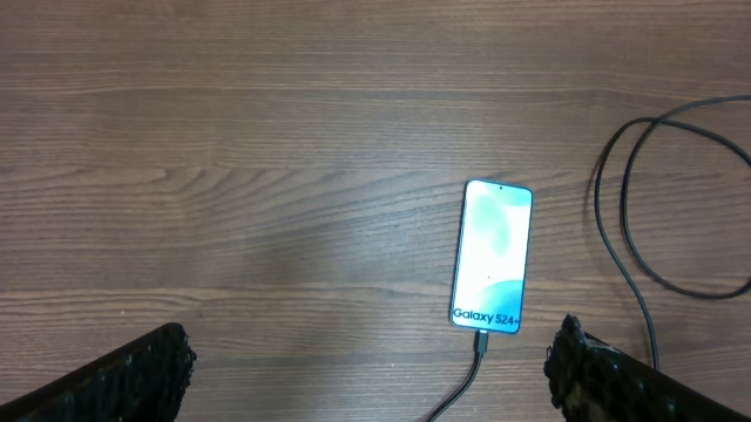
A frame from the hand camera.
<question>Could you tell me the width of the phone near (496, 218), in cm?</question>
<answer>8 cm</answer>
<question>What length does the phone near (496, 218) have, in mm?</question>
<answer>158 mm</answer>
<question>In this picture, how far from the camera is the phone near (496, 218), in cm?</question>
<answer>41 cm</answer>
